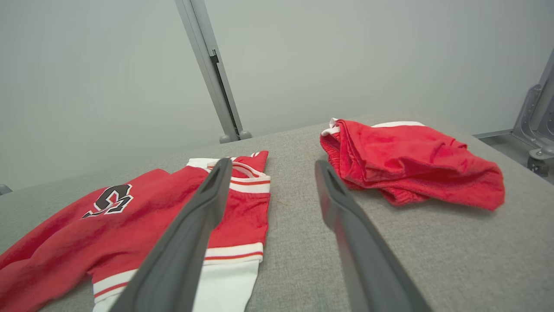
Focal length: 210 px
1. What distance is there between the surface at (x=352, y=44) and the surface at (x=195, y=249)?
~65.2 cm
2. Which is farther away in this picture, the surface at (x=370, y=263) or the surface at (x=352, y=44)?
The surface at (x=352, y=44)
3. The surface at (x=190, y=217) further away than the surface at (x=152, y=22)? Reply YES or NO.
NO
4. Tell me how far into the scene the surface at (x=133, y=34) sits, measured from the camera.
~53.7 cm
5. what's the real distance the surface at (x=152, y=22) to the surface at (x=370, y=263)
~68.4 cm
6. Distance of the surface at (x=195, y=249) from the lens?
~6.5 cm
7. How far from the camera would you say the surface at (x=132, y=24) is?
~52.4 cm
